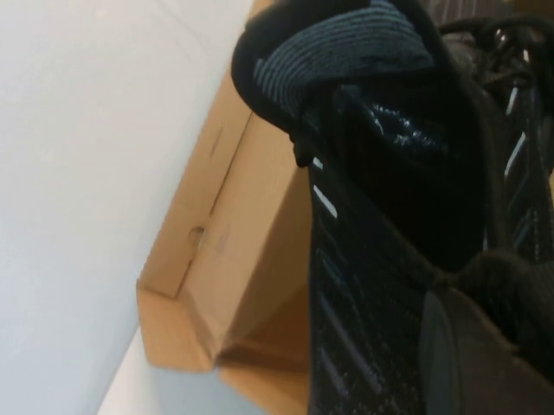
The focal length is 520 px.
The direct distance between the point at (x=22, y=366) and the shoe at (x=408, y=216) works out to 44.2 cm.
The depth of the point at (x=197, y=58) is 51.8 cm.
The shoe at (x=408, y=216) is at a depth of 16.5 cm.
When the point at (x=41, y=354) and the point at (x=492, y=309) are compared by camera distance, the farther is the point at (x=41, y=354).
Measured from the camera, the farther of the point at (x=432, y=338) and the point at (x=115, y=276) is the point at (x=115, y=276).
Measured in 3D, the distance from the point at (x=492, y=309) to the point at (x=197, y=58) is 46.8 cm.
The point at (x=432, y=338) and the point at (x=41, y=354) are 47.7 cm apart.
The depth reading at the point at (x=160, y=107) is 50.4 cm.
